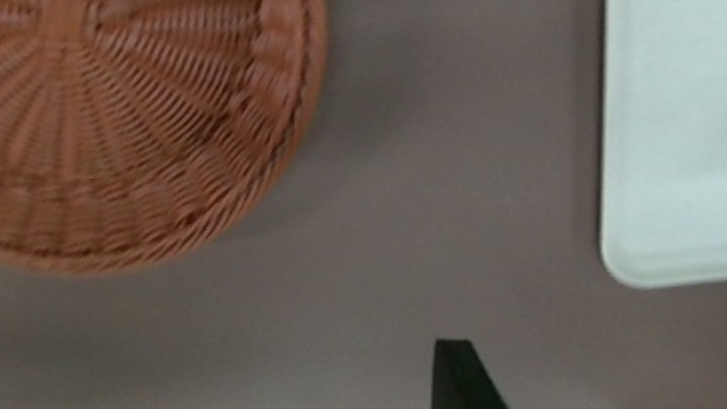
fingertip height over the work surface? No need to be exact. The drop is 316 mm.
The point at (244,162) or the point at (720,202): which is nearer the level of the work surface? It's the point at (720,202).
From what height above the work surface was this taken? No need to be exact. It's 452 mm up.
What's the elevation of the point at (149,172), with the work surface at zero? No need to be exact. It's 18 mm up.
